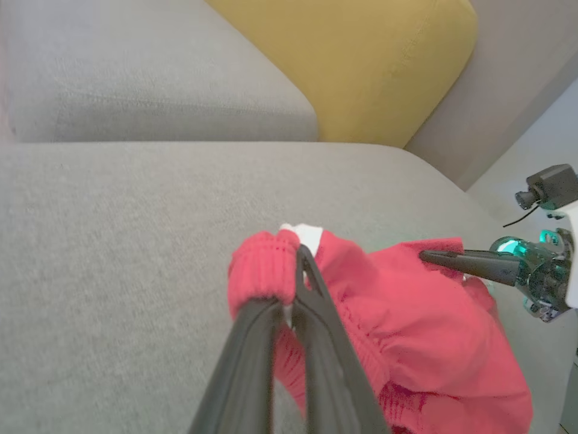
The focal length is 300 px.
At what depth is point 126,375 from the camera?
15.8 centimetres

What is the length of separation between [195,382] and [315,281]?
0.428 ft

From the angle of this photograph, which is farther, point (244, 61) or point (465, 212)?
point (244, 61)

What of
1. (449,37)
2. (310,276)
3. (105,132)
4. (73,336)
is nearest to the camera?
(310,276)

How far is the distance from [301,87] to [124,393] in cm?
82.9

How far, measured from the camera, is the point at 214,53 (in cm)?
62.7

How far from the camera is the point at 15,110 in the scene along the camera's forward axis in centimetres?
45.0

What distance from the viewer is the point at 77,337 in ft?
0.527

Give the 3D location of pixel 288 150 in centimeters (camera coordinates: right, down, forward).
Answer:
(-0.1, -9.6, 43.4)

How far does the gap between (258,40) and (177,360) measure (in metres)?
0.996

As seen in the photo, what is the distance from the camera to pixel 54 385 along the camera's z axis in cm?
14.2

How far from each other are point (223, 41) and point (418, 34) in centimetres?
44.5

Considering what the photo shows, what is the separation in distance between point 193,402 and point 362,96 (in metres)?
0.725

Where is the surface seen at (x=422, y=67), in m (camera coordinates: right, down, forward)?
(0.307, -0.345, 0.685)

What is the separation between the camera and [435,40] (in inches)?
25.49

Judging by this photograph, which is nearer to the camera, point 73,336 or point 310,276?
point 310,276

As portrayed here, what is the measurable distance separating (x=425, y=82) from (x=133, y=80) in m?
0.651

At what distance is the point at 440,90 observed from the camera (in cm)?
80.5

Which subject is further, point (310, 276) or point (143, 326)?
point (143, 326)

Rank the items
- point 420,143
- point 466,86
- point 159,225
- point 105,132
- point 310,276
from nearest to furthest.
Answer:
point 310,276 < point 159,225 < point 105,132 < point 466,86 < point 420,143

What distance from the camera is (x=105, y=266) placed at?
19.7cm

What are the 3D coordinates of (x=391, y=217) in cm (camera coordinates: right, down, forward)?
(13.7, 0.1, 39.4)

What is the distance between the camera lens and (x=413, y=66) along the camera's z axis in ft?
2.205
